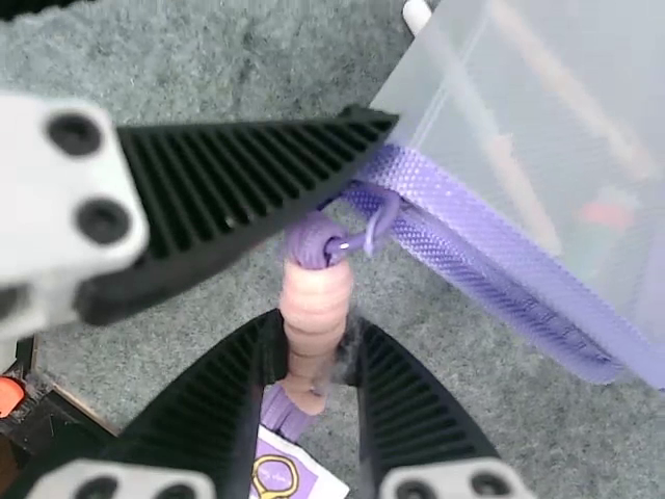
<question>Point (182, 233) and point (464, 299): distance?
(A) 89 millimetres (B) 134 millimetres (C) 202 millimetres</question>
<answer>C</answer>
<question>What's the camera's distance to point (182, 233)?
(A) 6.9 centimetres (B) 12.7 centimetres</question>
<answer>A</answer>
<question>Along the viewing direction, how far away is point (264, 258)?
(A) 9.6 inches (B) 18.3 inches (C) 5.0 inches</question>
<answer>A</answer>
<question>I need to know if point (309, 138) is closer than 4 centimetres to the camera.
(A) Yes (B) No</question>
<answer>B</answer>
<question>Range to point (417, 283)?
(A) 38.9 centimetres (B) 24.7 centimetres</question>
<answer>B</answer>
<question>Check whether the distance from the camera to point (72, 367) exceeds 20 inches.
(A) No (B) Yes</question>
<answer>A</answer>
